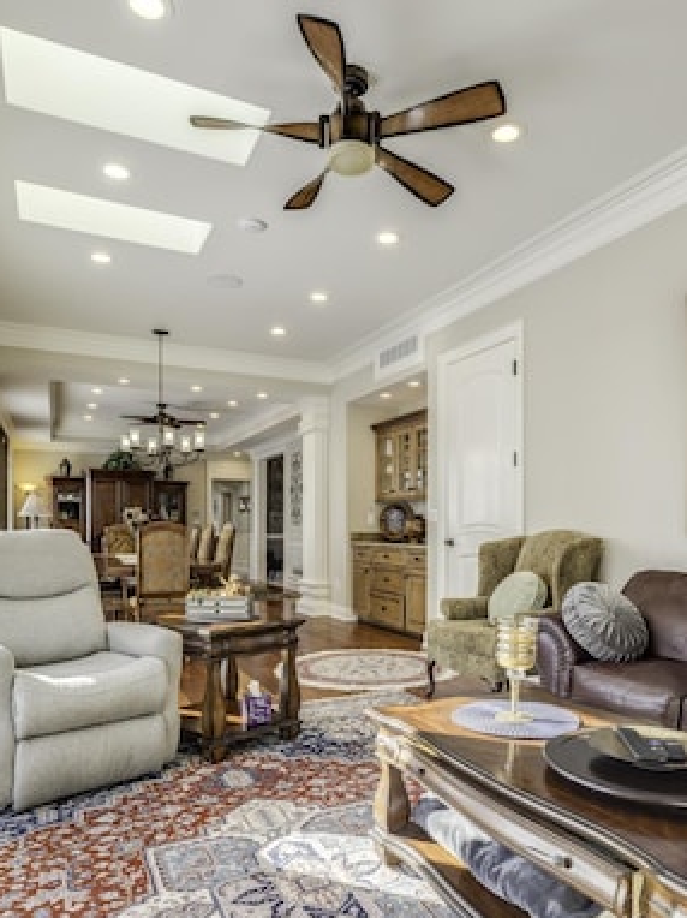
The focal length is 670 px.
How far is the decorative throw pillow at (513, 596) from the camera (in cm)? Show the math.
Edge pixels: (488, 598), (547, 598)
Physical span ≈ 32.3 cm
Span in the image = 547 - 488 = 59 px
Distance from the camera = focal length * physical span / span in the image = 670 * 32.3 / 59 = 366.8 cm
